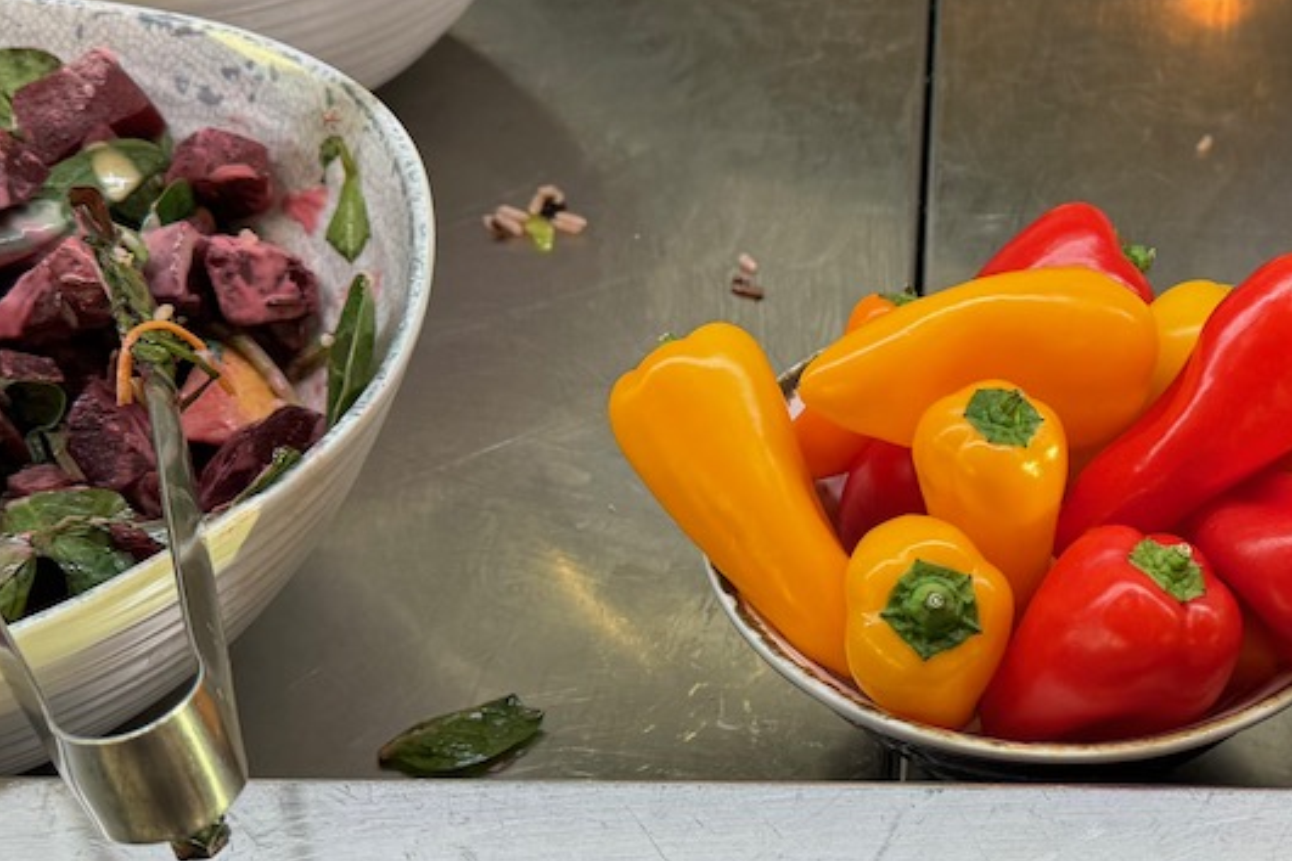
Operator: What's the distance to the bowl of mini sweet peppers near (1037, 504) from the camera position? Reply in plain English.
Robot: I'd say 78.8 centimeters.
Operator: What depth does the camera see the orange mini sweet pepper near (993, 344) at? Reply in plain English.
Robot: Close to 80.6 centimeters.
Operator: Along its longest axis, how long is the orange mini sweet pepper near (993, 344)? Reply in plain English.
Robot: I'd put the orange mini sweet pepper near (993, 344) at 9.0 centimeters.
